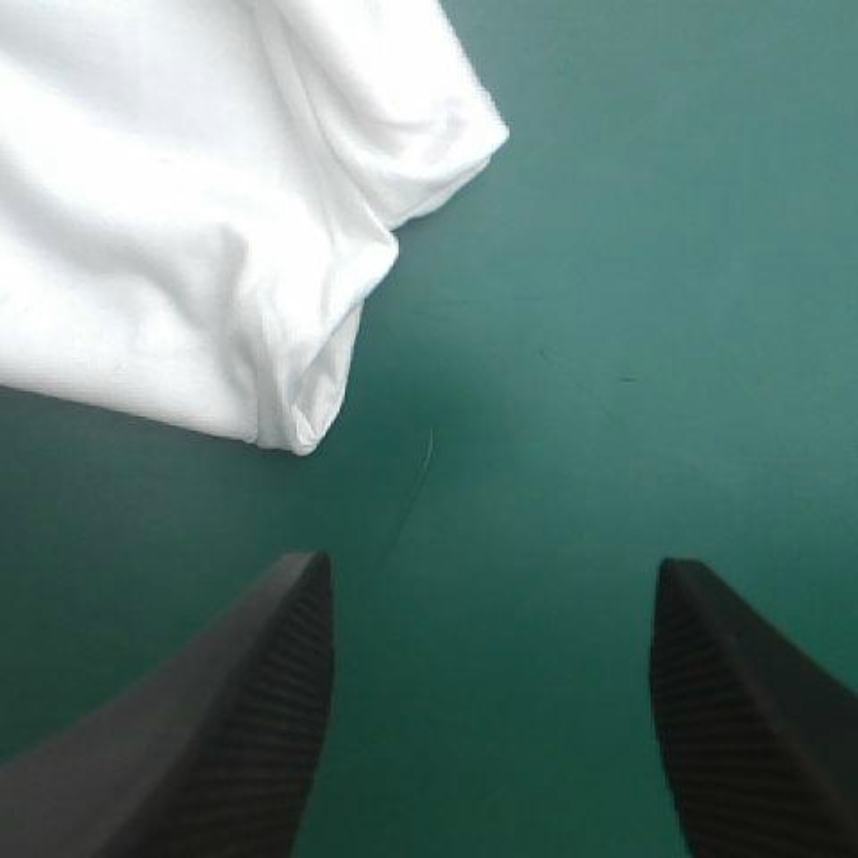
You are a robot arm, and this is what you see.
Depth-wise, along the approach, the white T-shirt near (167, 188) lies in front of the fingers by 116 mm.
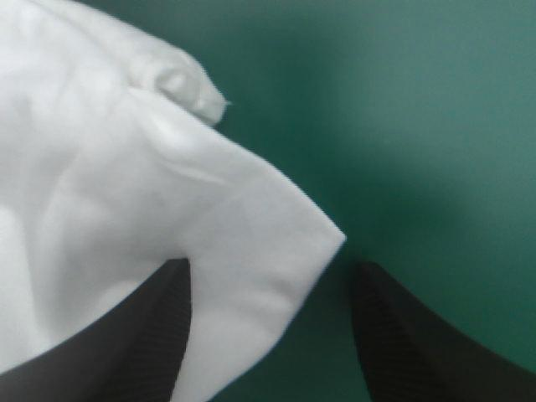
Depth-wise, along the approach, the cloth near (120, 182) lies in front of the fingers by 7 mm.
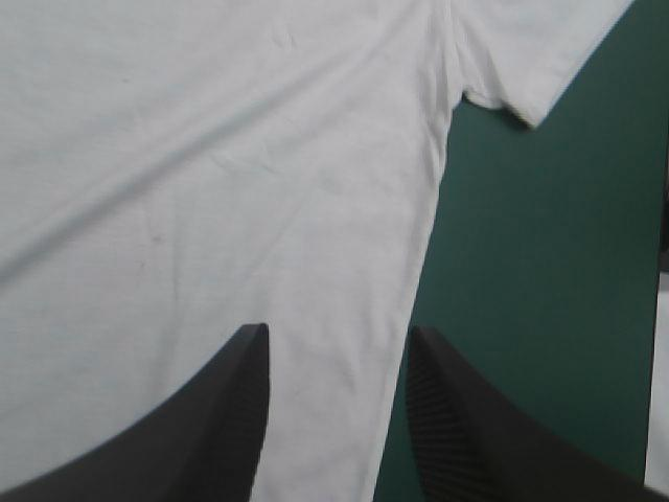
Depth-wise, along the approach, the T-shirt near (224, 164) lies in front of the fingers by 175 mm.
